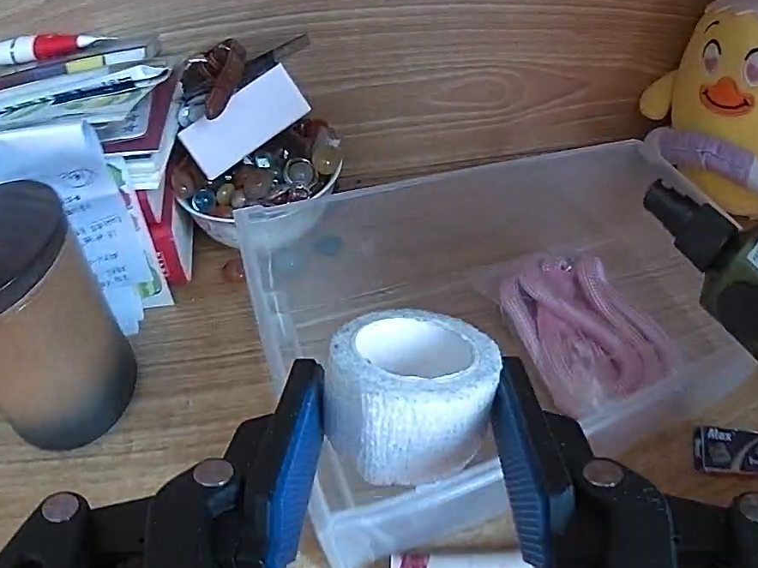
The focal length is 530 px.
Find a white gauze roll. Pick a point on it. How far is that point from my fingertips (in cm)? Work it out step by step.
Where the fingertips would meet: at (409, 378), depth ≈ 13.1 cm
White gauze roll: at (412, 381), depth ≈ 9.9 cm
Ahead = object depth - fingertip depth = 9.9 - 13.1 = -3.2 cm
Right of the fingertips ≈ 0.1 cm
Down from the fingertips ≈ -0.8 cm
Straight-line distance = √(ahead² + right² + down²) = √((-3.2)² + 0.1² + (-0.8)²) = 3.3 cm
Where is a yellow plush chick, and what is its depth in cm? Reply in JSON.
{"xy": [754, 91], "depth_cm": 31.1}
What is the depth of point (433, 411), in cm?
9.5
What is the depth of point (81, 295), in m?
0.200
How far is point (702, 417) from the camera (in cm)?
24.8
